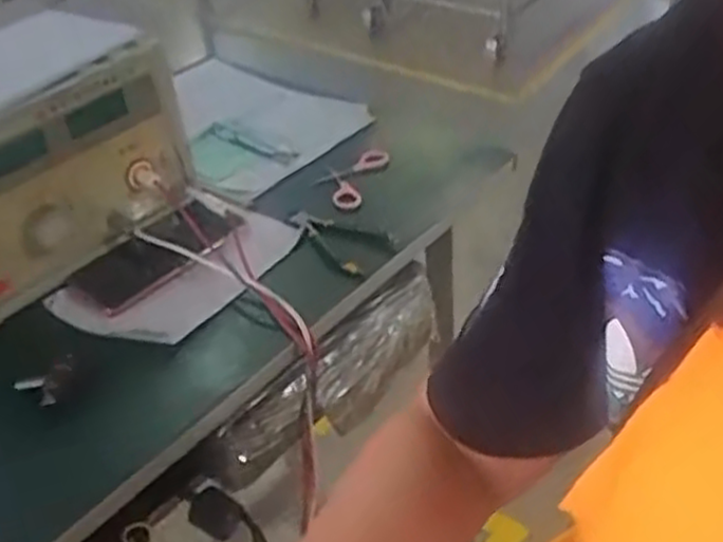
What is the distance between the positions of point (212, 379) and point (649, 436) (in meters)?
0.450

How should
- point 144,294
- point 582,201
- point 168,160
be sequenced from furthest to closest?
point 168,160 → point 144,294 → point 582,201

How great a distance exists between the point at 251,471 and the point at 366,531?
45.5cm

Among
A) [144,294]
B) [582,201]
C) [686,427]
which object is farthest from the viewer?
[144,294]

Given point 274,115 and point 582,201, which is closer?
point 582,201

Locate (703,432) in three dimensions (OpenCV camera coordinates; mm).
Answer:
(100, 47, 231)

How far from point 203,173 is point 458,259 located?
0.302 meters

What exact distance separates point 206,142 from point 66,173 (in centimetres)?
26.2

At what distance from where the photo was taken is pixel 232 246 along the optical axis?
30.41 inches

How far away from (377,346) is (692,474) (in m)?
0.619

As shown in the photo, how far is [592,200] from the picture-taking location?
0.274 metres

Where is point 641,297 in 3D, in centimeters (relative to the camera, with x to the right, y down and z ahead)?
(9.2, 0.9, 26.1)

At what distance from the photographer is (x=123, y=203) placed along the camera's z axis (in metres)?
0.800

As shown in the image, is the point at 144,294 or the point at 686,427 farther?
the point at 144,294

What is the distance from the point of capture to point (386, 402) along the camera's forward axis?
2.805ft

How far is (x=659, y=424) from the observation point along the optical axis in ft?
0.801

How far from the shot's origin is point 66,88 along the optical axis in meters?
0.744

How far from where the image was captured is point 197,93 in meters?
1.017

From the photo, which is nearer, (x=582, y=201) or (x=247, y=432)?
(x=582, y=201)

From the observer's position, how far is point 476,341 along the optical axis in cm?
34.7

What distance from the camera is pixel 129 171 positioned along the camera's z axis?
79.8 centimetres

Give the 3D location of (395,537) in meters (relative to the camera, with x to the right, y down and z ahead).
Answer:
(0.015, 0.118, 0.350)

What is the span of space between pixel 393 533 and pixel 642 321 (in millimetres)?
154
